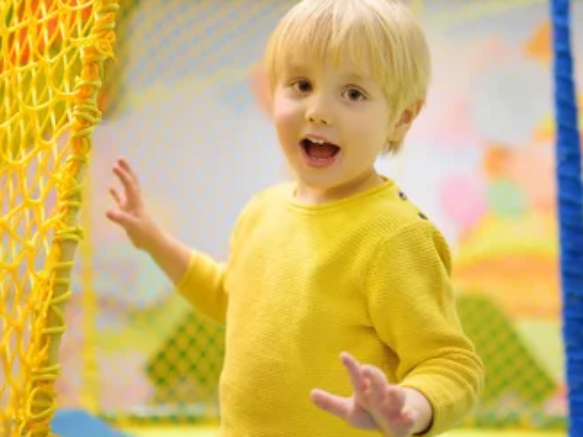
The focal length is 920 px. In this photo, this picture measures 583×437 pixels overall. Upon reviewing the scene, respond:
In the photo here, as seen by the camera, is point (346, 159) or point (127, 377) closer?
point (346, 159)

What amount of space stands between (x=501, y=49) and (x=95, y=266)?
5.02ft

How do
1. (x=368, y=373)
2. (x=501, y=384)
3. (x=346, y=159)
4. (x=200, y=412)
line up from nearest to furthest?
(x=368, y=373) → (x=346, y=159) → (x=200, y=412) → (x=501, y=384)

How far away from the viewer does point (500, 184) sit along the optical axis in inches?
117

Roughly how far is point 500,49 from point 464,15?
16 centimetres

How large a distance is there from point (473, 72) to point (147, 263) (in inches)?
49.3

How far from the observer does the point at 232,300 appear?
822 mm

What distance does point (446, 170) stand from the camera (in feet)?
9.83

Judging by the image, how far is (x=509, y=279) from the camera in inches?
115

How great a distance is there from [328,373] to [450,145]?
7.69ft

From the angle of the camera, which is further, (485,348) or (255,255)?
(485,348)

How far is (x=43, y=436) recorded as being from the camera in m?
0.70

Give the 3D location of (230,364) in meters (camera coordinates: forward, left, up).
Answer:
(0.79, 0.05, -0.12)

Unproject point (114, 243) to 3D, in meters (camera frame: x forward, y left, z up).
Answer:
(3.08, 0.59, -0.08)

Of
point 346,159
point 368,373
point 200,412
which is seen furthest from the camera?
point 200,412

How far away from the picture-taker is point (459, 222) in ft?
9.76

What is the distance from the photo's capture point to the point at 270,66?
0.81 m

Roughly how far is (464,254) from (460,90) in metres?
0.54

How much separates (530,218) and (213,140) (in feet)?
3.47

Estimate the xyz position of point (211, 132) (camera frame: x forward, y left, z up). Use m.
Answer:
(3.00, 0.26, 0.28)

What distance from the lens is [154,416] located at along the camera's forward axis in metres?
2.18

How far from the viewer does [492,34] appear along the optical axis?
3.01 m

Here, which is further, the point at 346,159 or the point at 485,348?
the point at 485,348
